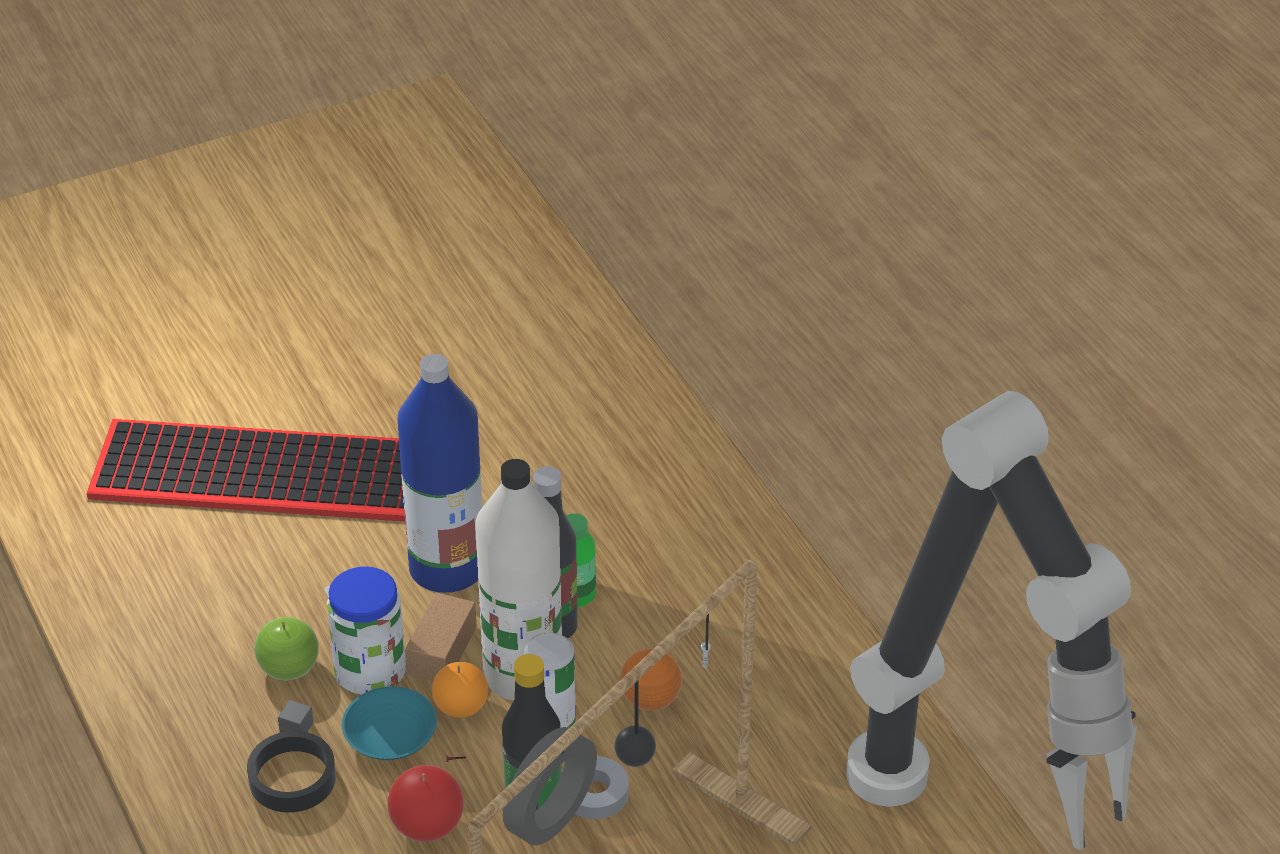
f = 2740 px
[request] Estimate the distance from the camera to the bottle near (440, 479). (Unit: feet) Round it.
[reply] 10
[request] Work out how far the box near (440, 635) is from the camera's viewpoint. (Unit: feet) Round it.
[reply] 10
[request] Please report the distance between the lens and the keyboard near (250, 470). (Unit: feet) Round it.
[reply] 11
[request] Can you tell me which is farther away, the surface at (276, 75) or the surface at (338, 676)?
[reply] surface at (276, 75)
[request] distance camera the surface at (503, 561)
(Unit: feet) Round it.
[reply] 9
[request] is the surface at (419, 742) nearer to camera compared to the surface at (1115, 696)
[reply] no
